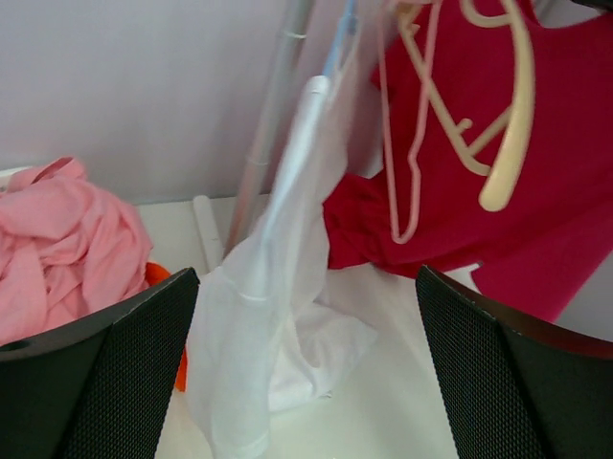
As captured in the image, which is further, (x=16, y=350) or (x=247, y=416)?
(x=247, y=416)

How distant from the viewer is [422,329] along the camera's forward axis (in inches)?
23.89

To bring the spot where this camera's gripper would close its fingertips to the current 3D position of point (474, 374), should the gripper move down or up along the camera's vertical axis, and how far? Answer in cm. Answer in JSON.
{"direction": "down", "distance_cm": 2.0}

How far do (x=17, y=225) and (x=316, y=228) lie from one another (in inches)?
15.38

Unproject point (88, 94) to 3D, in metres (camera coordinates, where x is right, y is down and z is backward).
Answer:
(-0.288, -0.180, -0.483)

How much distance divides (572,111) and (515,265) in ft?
0.549

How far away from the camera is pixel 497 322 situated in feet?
0.295

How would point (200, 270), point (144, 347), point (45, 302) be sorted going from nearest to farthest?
point (144, 347), point (45, 302), point (200, 270)

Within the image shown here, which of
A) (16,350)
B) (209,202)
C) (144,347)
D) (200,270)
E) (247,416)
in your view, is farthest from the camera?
(209,202)

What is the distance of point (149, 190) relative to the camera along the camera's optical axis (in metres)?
0.636

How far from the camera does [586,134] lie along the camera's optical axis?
0.364m

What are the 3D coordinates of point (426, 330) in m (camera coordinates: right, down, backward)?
(0.043, 0.036, -0.139)

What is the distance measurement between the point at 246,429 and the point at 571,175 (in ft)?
1.262

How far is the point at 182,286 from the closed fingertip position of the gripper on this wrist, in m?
0.047

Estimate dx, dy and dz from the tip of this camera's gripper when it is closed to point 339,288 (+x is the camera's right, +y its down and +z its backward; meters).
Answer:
(0.051, 0.075, -0.472)

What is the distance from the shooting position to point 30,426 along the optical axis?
6.3 cm

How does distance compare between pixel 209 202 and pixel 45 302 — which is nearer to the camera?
pixel 45 302

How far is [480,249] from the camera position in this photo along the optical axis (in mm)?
469

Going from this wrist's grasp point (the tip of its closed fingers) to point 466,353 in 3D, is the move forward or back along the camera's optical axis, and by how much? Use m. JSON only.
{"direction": "back", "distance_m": 0.046}

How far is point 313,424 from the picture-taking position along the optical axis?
46.5 cm

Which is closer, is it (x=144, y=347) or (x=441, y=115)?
(x=144, y=347)

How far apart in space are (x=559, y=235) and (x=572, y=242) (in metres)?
0.014

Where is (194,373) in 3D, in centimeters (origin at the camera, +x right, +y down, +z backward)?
(-9.0, 11.0, -29.1)

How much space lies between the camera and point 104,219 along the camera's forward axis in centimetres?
44.2

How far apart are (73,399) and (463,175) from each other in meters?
0.497

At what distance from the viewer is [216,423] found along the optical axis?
0.819ft

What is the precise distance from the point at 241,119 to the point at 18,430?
59.1 cm
